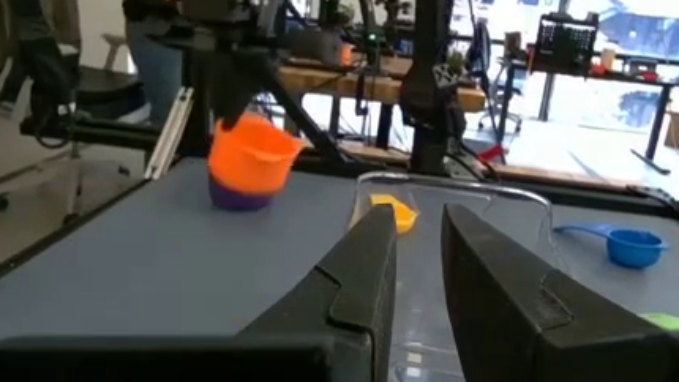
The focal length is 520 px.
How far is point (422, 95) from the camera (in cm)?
72.3
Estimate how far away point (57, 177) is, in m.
2.71
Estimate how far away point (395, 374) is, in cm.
35.2
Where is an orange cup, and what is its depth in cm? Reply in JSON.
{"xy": [259, 168], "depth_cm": 55.5}
